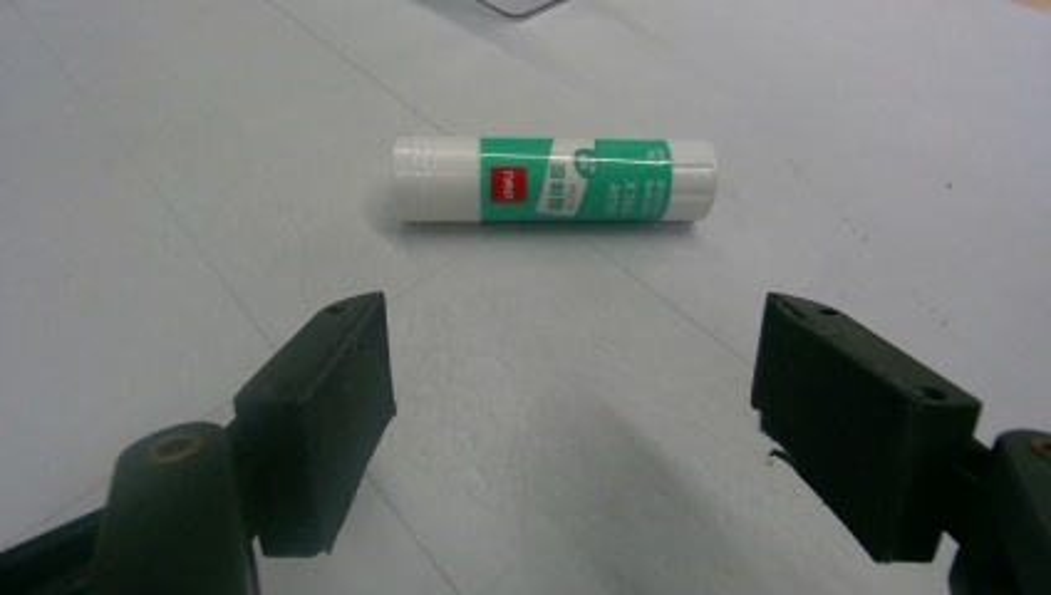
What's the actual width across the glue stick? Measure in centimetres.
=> 2.3 centimetres.
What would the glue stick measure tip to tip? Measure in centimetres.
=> 9.4 centimetres.
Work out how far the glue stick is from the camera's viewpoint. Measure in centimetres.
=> 15.6 centimetres.
